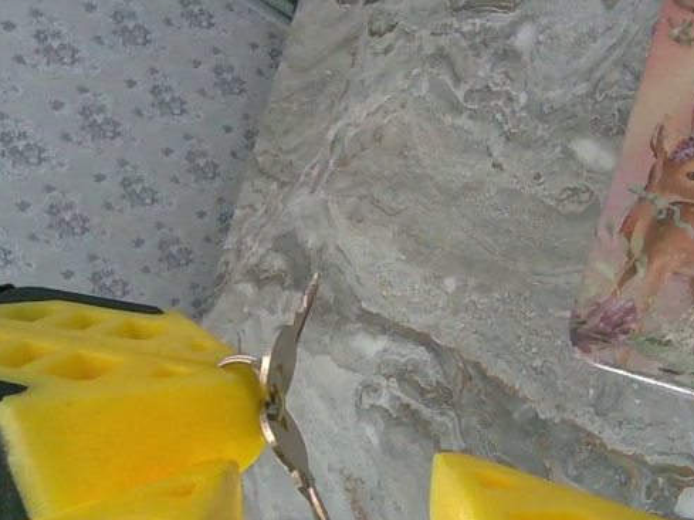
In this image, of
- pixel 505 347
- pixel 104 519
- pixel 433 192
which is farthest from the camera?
pixel 433 192

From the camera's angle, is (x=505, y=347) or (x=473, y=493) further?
(x=505, y=347)

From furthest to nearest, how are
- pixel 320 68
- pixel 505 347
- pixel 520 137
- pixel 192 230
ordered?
pixel 192 230, pixel 320 68, pixel 520 137, pixel 505 347

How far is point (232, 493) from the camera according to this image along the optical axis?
0.085 meters

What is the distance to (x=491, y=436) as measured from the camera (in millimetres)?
306

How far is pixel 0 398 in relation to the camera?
0.078 metres

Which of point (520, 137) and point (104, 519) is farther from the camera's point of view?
point (520, 137)

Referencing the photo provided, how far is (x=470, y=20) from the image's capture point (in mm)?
419

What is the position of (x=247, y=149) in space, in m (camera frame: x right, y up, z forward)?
(-0.132, 0.146, 0.735)

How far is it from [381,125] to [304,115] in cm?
14.0

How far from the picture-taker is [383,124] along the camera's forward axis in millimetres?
469

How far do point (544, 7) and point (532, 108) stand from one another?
0.073 metres

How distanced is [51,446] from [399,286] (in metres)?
0.330

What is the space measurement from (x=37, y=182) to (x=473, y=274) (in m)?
0.490

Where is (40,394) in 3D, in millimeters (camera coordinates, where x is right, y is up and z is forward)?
(-46, -20, 80)

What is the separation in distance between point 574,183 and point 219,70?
525 mm

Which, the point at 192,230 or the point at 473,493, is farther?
the point at 192,230

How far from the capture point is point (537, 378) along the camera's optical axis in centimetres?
29.5

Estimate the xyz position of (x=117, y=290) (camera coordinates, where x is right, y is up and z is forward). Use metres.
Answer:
(-0.274, -0.036, 0.649)

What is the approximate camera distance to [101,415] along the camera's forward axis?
8.1 cm

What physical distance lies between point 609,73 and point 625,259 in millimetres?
173

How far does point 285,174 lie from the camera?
0.579 meters

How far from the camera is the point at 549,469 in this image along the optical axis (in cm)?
27.6
